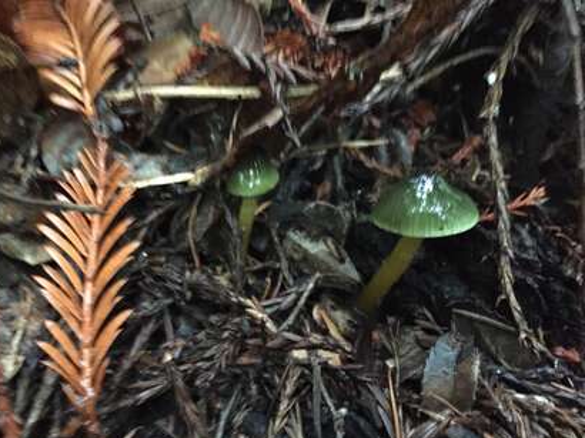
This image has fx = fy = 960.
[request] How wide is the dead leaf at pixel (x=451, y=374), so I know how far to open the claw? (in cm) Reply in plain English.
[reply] Close to 0.9 centimetres.
